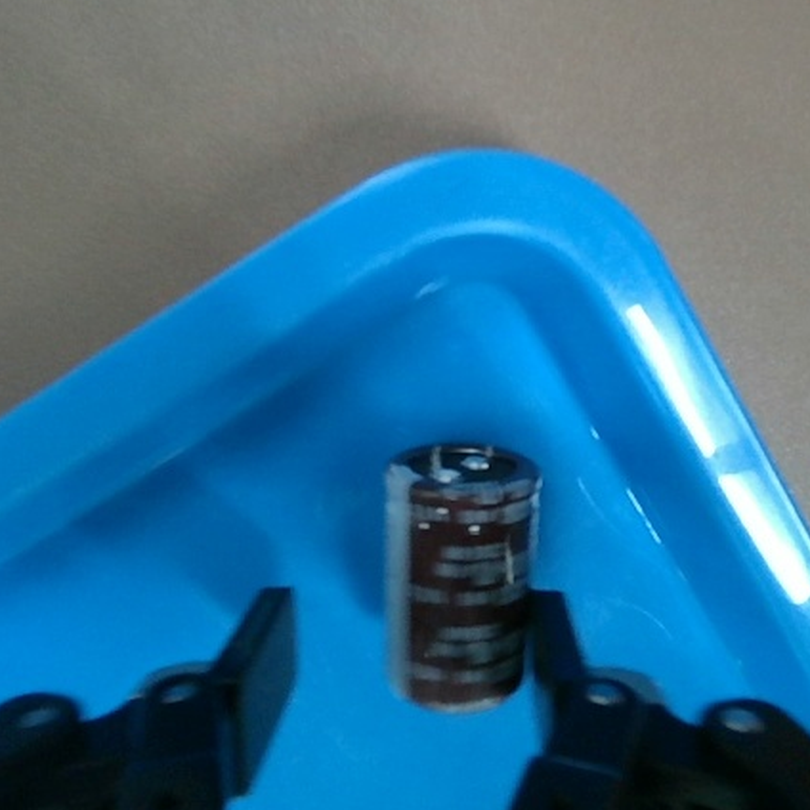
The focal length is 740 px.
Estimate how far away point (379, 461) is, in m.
0.154
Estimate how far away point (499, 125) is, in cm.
14.6
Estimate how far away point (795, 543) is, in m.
0.135
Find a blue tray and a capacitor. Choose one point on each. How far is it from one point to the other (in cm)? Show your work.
Blue tray: pixel (681, 369), depth ~ 12.5 cm
Capacitor: pixel (463, 566), depth ~ 13.2 cm
Difference in the image plane ~ 5.1 cm
Depth difference = 13.2 - 12.5 = 0.7 cm
Total distance = sqrt(difference in the image plane**2 + depth difference**2) = sqrt(5.1**2 + 0.7**2) = 5.1 cm
